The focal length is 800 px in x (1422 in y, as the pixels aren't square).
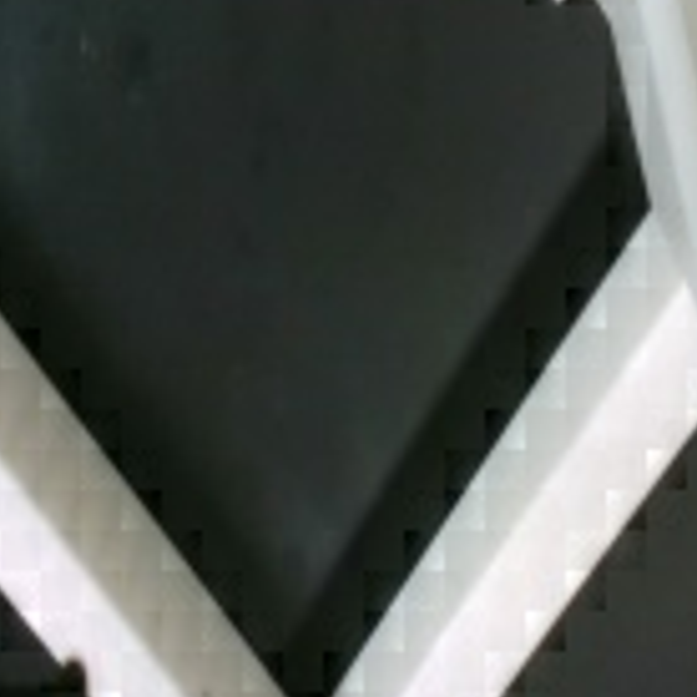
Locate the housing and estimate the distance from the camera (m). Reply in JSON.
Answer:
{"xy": [280, 674], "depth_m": 0.270}

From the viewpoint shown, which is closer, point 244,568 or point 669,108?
point 669,108

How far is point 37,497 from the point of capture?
0.746ft

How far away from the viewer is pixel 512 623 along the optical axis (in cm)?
22.6

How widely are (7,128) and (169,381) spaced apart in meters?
0.061

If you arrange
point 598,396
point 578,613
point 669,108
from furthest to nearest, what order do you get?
point 578,613 > point 598,396 > point 669,108

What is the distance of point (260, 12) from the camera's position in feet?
0.719

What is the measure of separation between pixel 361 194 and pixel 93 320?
8.4 cm

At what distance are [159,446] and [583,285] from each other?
0.133 m

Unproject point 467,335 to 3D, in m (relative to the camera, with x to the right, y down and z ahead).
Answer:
(0.036, -0.002, 0.238)

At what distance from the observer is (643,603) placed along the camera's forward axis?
25.6 centimetres

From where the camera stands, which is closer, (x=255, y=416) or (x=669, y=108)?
(x=669, y=108)

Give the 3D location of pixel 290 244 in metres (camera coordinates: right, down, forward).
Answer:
(-0.017, -0.017, 0.235)

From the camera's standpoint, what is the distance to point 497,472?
239mm

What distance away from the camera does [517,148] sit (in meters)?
0.224

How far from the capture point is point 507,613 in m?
0.225

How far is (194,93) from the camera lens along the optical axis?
0.225 metres

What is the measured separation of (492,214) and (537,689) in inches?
3.79
